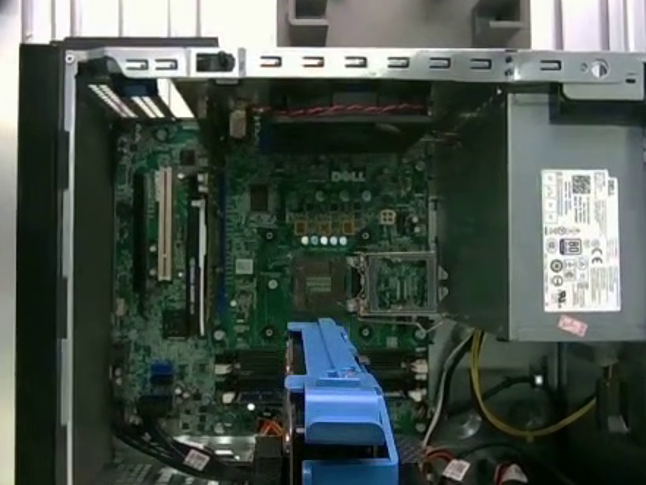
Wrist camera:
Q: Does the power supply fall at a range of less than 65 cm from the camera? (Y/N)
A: Y.
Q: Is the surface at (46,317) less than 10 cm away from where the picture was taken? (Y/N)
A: N.
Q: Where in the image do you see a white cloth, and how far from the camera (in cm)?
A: The camera can't see the white cloth from here.
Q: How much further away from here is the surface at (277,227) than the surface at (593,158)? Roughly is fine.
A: 13 cm.
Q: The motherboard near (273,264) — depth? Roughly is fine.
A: 45 cm.
